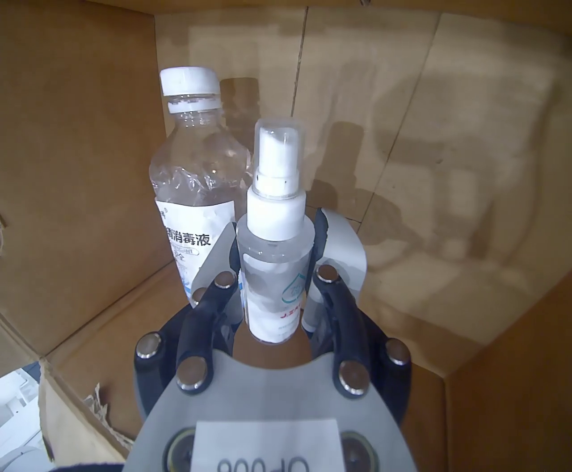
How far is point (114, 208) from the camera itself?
166mm

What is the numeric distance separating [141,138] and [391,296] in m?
0.23

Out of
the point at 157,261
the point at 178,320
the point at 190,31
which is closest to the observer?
the point at 178,320

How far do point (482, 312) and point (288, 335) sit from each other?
12.8 centimetres

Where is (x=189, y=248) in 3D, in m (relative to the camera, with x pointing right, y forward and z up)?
(-0.054, 0.135, -0.013)

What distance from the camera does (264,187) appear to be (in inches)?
3.20

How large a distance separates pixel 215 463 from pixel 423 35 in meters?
0.16

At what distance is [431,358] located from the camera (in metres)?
0.16

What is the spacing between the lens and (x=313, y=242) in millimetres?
98

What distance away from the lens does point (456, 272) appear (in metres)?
0.13

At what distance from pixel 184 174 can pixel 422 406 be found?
0.23 m

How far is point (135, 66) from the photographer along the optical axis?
143 millimetres

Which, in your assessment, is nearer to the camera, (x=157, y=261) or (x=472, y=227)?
(x=472, y=227)

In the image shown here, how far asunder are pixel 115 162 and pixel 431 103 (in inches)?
7.94

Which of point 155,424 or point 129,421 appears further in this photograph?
point 129,421

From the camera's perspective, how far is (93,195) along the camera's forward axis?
0.488 ft

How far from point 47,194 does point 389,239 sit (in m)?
0.22

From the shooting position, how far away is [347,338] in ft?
0.21

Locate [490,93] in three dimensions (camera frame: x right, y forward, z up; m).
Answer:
(0.095, 0.084, 0.059)

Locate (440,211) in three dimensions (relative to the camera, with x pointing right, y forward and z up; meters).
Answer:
(0.092, 0.115, 0.010)

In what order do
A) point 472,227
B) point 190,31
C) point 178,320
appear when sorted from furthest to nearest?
point 190,31 → point 472,227 → point 178,320

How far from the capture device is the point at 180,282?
0.724ft

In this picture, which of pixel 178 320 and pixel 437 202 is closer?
pixel 178 320
